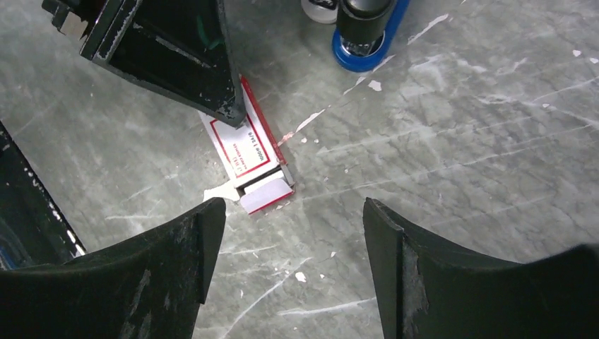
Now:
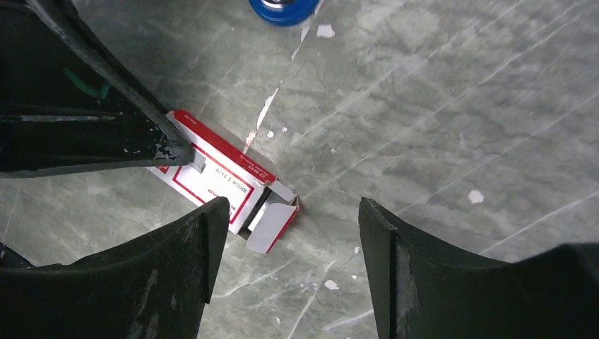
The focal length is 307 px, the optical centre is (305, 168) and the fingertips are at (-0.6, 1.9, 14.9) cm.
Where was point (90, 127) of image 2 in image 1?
[190, 66]
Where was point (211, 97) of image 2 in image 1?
[270, 94]
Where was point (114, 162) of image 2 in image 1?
[188, 99]
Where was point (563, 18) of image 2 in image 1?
[527, 143]
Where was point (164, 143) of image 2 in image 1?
[231, 103]
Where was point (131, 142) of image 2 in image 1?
[208, 91]
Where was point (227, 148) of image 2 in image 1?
[269, 133]
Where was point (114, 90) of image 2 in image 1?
[222, 47]
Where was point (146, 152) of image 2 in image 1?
[214, 103]
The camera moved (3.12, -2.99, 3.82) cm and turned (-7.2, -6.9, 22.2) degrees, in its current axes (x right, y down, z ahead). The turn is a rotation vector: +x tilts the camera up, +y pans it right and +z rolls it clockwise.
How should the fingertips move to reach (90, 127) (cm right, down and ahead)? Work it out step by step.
In image 1: (190, 66)
Lens distortion: small
With the camera's turn undone = (190, 66) rotated by (7.2, 6.9, -22.2) degrees = (189, 73)
Parallax in x = 189 - 90 = 99 px
Pixels from centre = 189 - 305 = -116 px
Depth = (focal length * move right - pixels from centre * move ahead) / parallax = (307 * 3.12 - (-116) * 3.82) / 99 = (957.84 - (-443.12)) / 99 = 1400.96 / 99 = 14.2 cm
Right of the camera = (x - centre x) * depth / focal length = (90 - 305) * 14.2 / 307 = -9.9 cm
Down from the camera = (y - centre y) * depth / focal length = (127 - 168) * 14.2 / 307 = -1.9 cm
From the fingertips = (right, down, depth) - fingertips = (-9.9, -1.9, 14.2) - (-0.6, 1.9, 14.9) = (-9.3, -3.8, -0.7) cm
Between the fingers? no
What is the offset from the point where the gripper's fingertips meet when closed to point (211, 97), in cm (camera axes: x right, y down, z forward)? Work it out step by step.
In image 1: (270, 94)
Lens distortion: small
With the camera's turn undone = (270, 94) rotated by (7.2, 6.9, -22.2) degrees = (272, 66)
Parallax in x = 272 - 211 = 61 px
Pixels from centre = 272 - 305 = -33 px
Depth = (focal length * move right - pixels from centre * move ahead) / parallax = (307 * 3.12 - (-33) * 3.82) / 61 = (957.84 - (-126.06)) / 61 = 1083.9 / 61 = 17.8 cm
Right of the camera = (x - centre x) * depth / focal length = (211 - 305) * 17.8 / 307 = -5.5 cm
Down from the camera = (y - centre y) * depth / focal length = (97 - 168) * 17.8 / 307 = -4.1 cm
From the fingertips = (right, down, depth) - fingertips = (-5.5, -4.1, 17.8) - (-0.6, 1.9, 14.9) = (-4.9, -6.0, 2.9) cm
Between the fingers? no
